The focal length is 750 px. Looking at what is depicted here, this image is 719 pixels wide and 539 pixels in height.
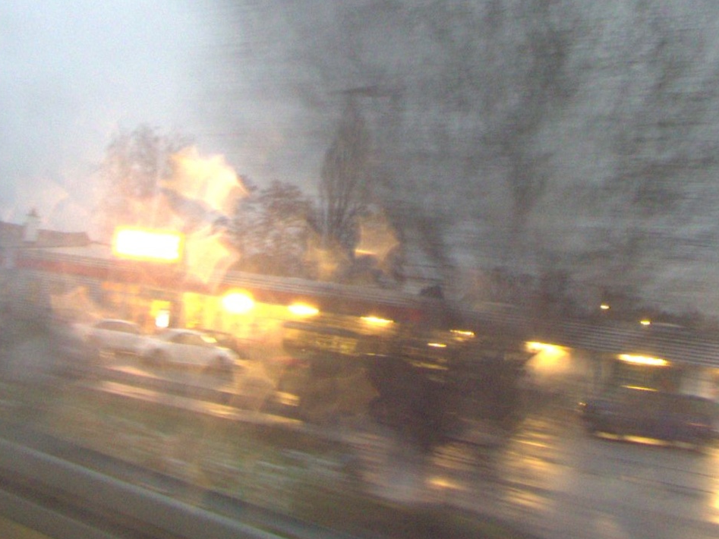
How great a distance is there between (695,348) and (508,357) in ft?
4.35

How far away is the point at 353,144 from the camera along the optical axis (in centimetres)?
451

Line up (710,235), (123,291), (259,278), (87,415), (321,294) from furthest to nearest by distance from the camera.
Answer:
1. (123,291)
2. (259,278)
3. (87,415)
4. (321,294)
5. (710,235)

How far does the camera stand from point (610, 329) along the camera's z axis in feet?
15.7

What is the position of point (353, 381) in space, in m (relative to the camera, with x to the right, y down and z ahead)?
(-0.07, 1.25, 8.61)

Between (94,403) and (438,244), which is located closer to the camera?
(438,244)

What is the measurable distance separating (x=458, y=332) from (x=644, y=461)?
5.26 ft

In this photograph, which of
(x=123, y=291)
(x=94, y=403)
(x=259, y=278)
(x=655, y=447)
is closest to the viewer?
(x=655, y=447)

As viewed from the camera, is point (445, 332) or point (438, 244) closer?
point (438, 244)

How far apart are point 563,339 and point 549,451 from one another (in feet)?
2.91

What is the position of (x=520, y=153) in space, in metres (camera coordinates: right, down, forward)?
(1.01, -0.70, 4.71)

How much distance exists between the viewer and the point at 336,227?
5740 mm

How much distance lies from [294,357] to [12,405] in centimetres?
1191

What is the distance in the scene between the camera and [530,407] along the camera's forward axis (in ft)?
18.7

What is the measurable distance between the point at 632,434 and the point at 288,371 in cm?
446

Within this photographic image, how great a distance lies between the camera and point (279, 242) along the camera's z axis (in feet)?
16.7

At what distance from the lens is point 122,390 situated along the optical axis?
19.3 metres

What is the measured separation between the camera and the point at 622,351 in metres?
4.77

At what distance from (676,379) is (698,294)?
3.99 ft

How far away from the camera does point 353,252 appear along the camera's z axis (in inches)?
198

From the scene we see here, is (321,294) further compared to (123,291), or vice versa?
(123,291)

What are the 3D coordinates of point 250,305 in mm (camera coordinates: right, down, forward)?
(-6849, 2208, 47837)

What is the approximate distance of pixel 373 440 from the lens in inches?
386
